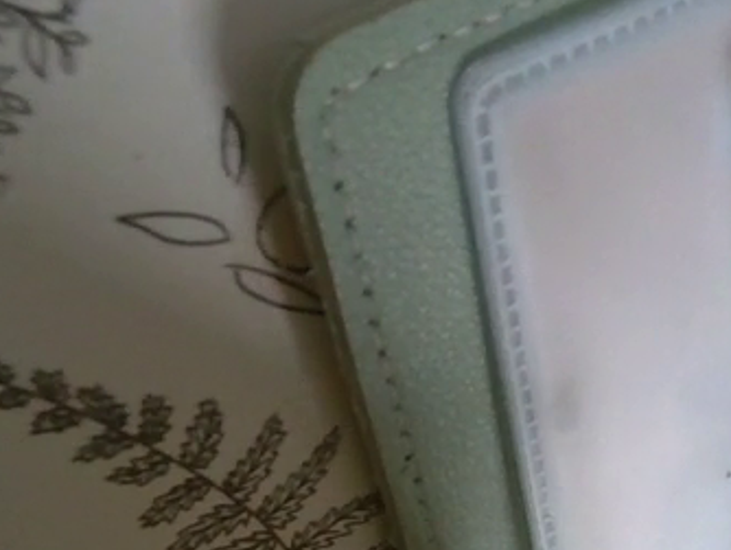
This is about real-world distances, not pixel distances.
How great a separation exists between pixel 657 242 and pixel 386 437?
3.1cm

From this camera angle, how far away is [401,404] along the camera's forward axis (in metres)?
0.074

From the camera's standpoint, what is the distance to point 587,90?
70 mm

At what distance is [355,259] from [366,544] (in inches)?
1.20

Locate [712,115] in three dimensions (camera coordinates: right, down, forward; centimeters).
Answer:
(3.1, -1.4, 7.6)

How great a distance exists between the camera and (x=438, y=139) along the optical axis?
0.217 feet

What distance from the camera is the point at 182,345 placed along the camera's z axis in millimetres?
64

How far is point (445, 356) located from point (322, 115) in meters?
0.024

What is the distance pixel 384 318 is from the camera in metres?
0.070

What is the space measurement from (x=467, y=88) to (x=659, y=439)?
0.044 metres

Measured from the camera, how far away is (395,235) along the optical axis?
0.068 metres

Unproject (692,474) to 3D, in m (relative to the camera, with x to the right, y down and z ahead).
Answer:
(0.036, 0.022, 0.091)

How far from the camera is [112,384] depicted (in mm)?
62

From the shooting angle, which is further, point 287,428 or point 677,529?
point 677,529

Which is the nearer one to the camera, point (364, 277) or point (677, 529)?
point (364, 277)

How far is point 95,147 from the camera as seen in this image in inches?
2.21
